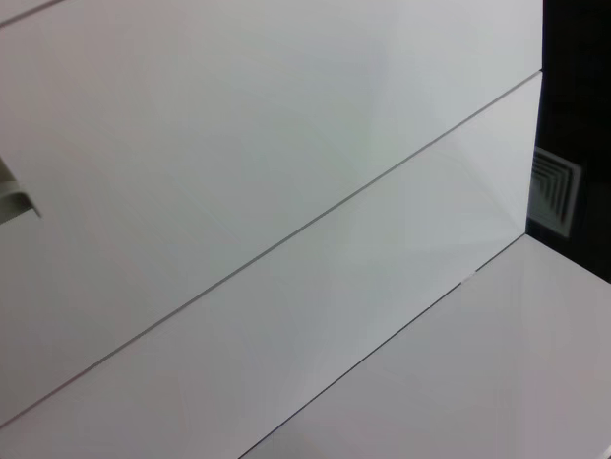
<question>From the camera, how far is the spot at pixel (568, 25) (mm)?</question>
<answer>Approx. 2209 millimetres.</answer>
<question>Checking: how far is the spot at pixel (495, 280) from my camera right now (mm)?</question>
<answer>Approx. 1187 millimetres.</answer>
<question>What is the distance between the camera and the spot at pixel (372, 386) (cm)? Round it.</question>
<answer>Approx. 105 centimetres.</answer>
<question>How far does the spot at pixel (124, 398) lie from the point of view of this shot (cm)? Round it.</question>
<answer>Approx. 78 centimetres.</answer>
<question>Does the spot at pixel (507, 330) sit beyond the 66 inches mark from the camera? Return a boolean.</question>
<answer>False</answer>
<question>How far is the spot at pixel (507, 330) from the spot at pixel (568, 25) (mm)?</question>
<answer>Approx. 1557 millimetres.</answer>
